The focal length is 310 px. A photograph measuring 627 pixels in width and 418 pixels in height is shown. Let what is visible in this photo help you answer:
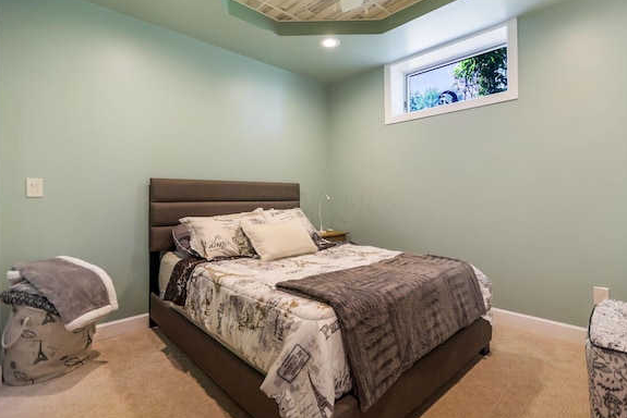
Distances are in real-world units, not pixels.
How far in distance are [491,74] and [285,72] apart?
2196 mm

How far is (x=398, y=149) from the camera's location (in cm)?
337

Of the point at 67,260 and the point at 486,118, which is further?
the point at 486,118

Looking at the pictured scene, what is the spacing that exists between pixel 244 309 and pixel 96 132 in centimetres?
194

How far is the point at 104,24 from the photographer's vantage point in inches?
97.2

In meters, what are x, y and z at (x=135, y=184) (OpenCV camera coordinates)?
(-1.47, -0.21, 2.65)

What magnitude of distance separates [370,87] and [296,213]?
1806 millimetres

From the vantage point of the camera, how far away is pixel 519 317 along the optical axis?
2.59 meters

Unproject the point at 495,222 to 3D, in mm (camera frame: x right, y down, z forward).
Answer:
(1621, 118, 2695)

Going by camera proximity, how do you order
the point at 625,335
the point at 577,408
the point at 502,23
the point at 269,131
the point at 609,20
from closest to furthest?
1. the point at 625,335
2. the point at 577,408
3. the point at 609,20
4. the point at 502,23
5. the point at 269,131

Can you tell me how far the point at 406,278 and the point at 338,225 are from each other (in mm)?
2401

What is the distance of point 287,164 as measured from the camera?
370 cm

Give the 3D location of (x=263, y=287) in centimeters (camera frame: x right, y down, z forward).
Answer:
(-25, 40, 160)

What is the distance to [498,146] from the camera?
2.65 meters

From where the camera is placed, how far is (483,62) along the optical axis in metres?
2.89

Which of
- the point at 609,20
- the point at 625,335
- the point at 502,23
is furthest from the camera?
the point at 502,23

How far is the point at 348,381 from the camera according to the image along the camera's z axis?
4.13 ft

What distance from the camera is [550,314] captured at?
8.01 ft

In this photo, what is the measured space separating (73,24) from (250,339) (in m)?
2.62

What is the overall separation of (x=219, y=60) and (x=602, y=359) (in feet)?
11.6

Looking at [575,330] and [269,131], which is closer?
[575,330]

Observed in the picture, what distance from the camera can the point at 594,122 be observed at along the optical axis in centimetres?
218

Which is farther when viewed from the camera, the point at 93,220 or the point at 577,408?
the point at 93,220
